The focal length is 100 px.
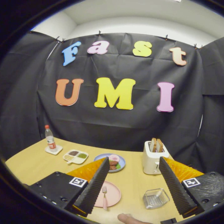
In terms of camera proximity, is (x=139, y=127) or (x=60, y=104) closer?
(x=139, y=127)

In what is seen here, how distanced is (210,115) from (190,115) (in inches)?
8.20

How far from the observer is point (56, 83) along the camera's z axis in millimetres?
902

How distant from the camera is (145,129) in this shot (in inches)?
31.66

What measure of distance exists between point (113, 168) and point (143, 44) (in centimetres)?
117.9

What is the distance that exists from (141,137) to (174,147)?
365mm

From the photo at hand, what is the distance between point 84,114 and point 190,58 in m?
1.232

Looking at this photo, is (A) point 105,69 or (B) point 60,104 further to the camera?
(B) point 60,104

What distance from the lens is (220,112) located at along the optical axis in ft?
1.438

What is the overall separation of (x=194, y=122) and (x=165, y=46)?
3.112ft

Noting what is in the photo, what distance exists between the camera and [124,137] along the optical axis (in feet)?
2.720

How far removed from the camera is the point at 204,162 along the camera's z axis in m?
0.489

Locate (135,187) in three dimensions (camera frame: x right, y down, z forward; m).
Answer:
(0.079, 0.409, 0.337)

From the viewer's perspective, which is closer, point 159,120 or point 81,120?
point 159,120

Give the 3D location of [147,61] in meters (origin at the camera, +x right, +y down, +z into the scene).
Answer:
(0.285, -0.528, 0.758)

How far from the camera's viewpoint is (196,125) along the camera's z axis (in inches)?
27.11

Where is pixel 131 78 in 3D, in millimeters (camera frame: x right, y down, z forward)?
(151, -322, 795)

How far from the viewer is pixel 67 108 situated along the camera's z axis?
896mm

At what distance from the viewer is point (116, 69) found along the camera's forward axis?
80.4 cm

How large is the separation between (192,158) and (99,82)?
1.255 meters

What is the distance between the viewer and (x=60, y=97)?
90.5cm
